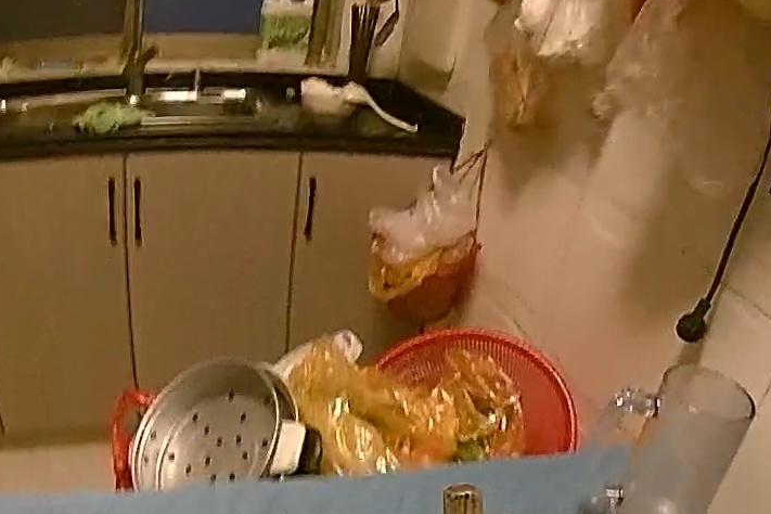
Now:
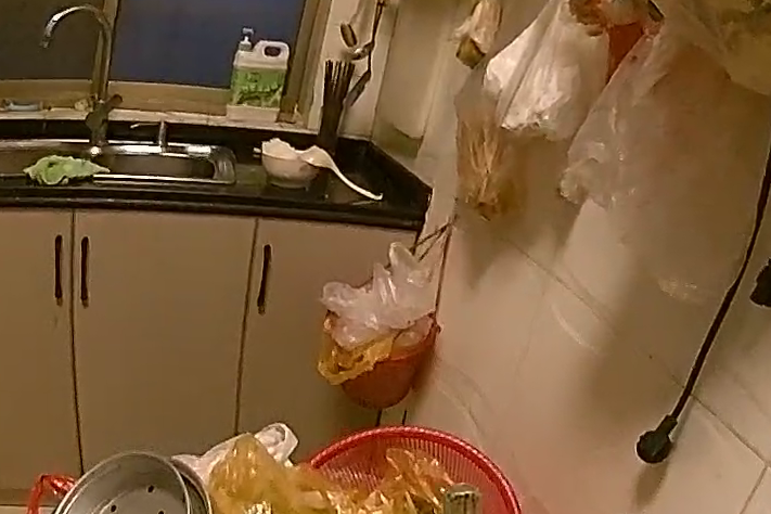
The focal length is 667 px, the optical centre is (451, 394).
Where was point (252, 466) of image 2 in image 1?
[328, 365]
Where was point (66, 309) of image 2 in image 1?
[121, 248]
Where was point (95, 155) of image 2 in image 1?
[137, 104]
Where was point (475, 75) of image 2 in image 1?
[505, 11]
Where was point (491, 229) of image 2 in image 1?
[528, 149]
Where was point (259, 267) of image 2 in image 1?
[305, 197]
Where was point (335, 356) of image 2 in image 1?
[384, 274]
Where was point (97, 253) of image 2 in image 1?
[148, 193]
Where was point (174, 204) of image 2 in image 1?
[221, 142]
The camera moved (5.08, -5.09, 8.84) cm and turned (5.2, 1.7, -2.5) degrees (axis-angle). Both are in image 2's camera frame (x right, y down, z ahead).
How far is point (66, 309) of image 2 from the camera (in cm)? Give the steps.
In image 1: (121, 248)
Lens distortion: too large to triangulate
Depth by eye ≈ 115.9 cm
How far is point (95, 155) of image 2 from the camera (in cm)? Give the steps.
In image 1: (137, 104)
Lens distortion: too large to triangulate
Depth by eye ≈ 126.5 cm
